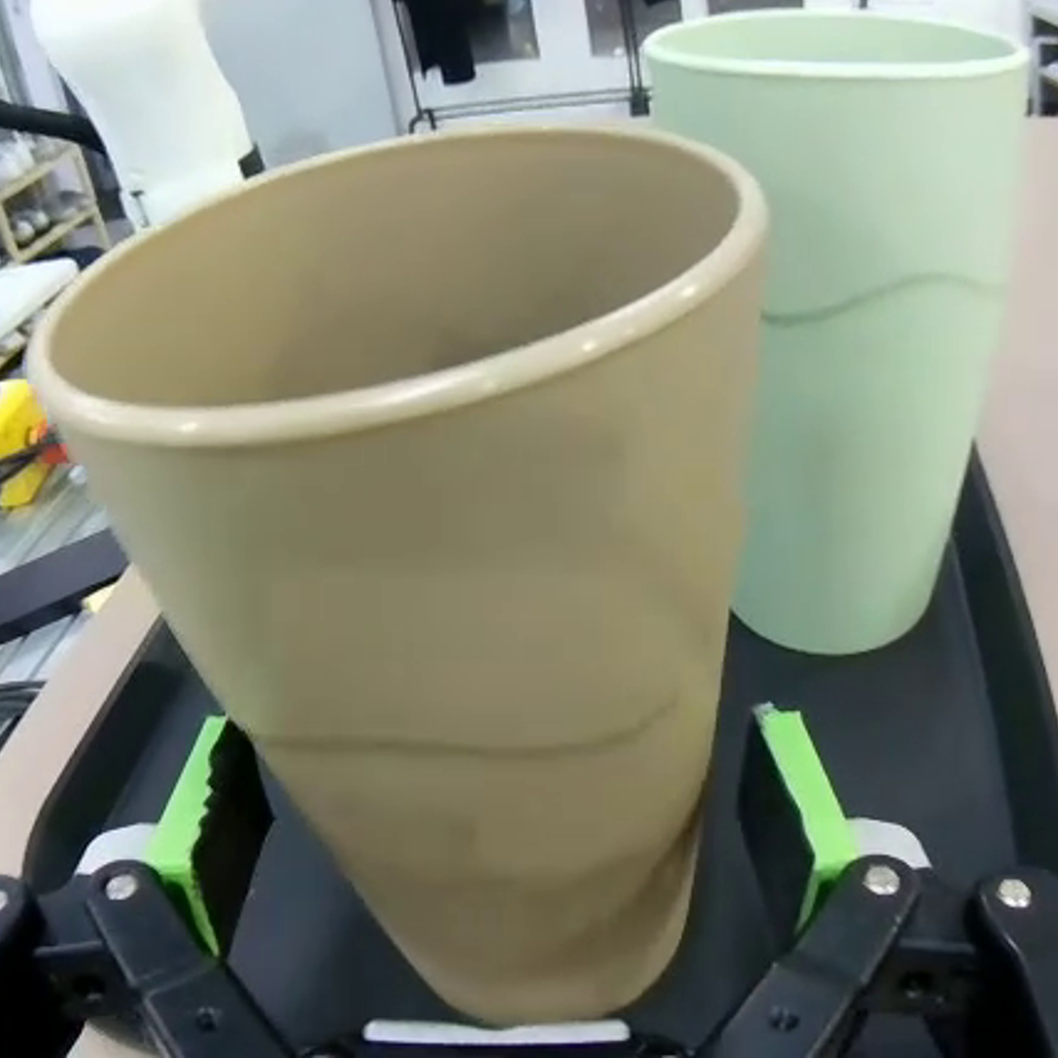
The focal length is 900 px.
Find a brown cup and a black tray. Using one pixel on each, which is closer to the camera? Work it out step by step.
Brown cup: at (402, 412), depth ≈ 6.5 cm
Black tray: at (937, 734), depth ≈ 20.4 cm
Compare the depths: 6.5 < 20.4
Answer: brown cup
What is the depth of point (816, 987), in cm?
7.5
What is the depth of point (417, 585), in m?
0.075
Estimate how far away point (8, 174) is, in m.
2.625
